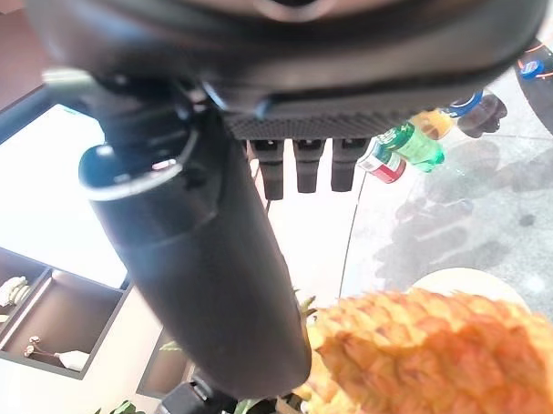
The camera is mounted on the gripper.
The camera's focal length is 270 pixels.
Depth-wise, the point at 517,157 or the point at 217,408: which comes first?
Answer:
The point at 217,408
Tell which is farther away: the point at 258,237 or the point at 414,336.
Answer:
The point at 414,336
How far does the camera sit from the point at 527,141?
Answer:
Approximately 14.7 inches
So how far away from us is the point at 348,398 in this picture?
Answer:
Approximately 4.5 inches
How far is the point at 223,72 from me, looking through this camera?
Answer:
Approximately 1.9 inches
How far do you reckon the point at 517,157 is from the point at 527,141?
Answer:
Approximately 1.0 inches
